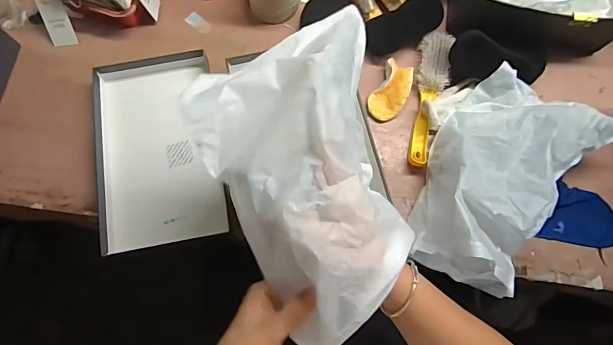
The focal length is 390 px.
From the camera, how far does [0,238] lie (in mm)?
989

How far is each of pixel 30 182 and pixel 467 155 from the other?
0.641 meters

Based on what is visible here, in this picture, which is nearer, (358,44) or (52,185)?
(358,44)

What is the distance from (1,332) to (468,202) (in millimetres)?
1333

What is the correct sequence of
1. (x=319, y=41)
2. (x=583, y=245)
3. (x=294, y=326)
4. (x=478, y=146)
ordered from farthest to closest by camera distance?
(x=583, y=245) > (x=478, y=146) > (x=319, y=41) > (x=294, y=326)

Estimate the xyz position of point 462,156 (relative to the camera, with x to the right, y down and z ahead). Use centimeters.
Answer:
(20.4, -2.1, 51.9)

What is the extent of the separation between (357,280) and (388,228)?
59 millimetres

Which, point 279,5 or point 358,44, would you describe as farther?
point 279,5

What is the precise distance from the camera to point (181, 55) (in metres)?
0.630

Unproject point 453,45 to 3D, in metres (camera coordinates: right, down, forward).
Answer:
(0.231, -0.199, 0.616)

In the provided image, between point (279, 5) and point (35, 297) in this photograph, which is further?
point (35, 297)

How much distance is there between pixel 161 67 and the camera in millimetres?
632

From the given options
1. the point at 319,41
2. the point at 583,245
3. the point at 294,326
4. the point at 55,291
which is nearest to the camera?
the point at 294,326

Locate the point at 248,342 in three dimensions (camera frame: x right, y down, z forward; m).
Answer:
(-0.053, 0.154, 0.356)

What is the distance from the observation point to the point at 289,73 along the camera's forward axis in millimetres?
373

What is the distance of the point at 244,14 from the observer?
68.5cm

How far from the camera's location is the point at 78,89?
638 millimetres

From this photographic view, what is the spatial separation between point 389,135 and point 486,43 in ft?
0.641

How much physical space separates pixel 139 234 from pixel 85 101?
249 mm

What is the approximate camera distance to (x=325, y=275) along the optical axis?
32.0cm

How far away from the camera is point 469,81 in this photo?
2.053ft

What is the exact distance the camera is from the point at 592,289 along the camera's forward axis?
0.581 meters

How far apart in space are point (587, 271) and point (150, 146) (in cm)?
68.3
